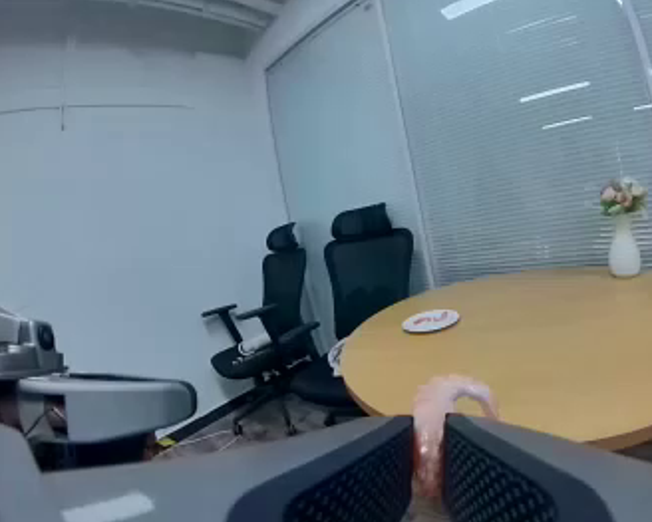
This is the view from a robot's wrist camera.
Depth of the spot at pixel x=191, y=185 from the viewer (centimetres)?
205.6cm or so.
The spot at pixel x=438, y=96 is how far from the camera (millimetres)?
1198mm or so.
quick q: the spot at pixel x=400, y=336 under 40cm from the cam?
no
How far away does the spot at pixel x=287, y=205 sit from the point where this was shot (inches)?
88.0in, roughly.
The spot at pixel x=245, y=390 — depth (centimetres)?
The depth is 211.7cm.
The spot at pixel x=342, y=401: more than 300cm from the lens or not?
no
